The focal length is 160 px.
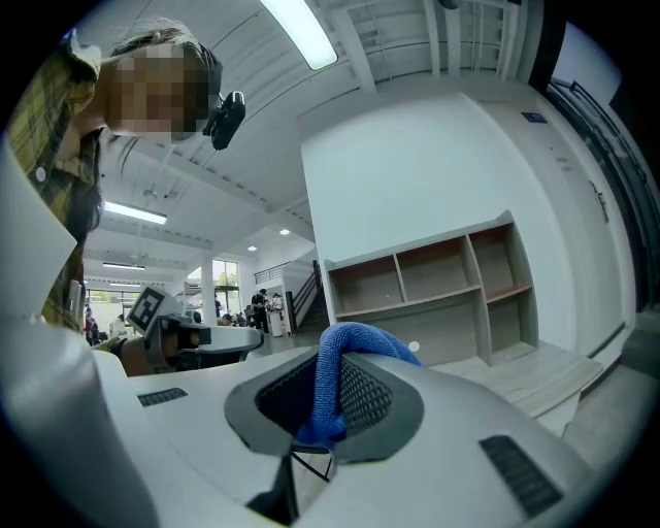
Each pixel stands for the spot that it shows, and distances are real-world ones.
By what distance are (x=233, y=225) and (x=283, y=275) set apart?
70.61 inches

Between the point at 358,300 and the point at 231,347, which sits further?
the point at 358,300

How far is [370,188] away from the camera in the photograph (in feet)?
2.689

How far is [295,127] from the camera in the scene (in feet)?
4.273

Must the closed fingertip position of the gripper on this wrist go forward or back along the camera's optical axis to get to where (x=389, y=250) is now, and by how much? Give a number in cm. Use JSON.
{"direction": "forward", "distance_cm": 57.5}

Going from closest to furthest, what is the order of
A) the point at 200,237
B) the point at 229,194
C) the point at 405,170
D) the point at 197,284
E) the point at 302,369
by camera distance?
the point at 302,369, the point at 405,170, the point at 229,194, the point at 200,237, the point at 197,284

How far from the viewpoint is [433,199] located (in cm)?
67.4

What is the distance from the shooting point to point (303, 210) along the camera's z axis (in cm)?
284.2

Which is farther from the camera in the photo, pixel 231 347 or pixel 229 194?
pixel 229 194

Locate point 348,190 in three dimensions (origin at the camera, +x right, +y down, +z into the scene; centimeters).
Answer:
(10.7, -46.0, 87.6)

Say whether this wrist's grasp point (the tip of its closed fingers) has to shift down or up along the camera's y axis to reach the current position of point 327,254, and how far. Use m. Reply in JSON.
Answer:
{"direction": "up", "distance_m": 0.123}

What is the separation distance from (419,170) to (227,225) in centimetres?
308.9

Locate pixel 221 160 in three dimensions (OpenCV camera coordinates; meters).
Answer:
(-1.280, -1.250, 1.392)

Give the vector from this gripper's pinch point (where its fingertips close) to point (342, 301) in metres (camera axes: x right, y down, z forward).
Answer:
(0.073, 0.129, 0.686)

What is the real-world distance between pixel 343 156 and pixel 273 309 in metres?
4.245

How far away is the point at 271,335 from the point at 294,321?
2.820ft

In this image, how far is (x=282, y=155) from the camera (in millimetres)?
1604

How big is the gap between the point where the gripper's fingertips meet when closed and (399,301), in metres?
0.684

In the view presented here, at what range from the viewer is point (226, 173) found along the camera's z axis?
5.246 feet

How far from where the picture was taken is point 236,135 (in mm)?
1187

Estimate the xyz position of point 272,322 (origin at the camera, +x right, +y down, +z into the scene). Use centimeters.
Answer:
(-155.5, 150.8, 394.0)

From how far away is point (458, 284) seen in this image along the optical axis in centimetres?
58.9

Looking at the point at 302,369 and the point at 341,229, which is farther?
the point at 341,229

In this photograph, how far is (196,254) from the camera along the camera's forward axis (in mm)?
3079

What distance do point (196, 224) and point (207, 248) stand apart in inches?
31.19

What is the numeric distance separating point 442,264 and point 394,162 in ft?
2.100

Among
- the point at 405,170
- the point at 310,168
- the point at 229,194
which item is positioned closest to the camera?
the point at 405,170
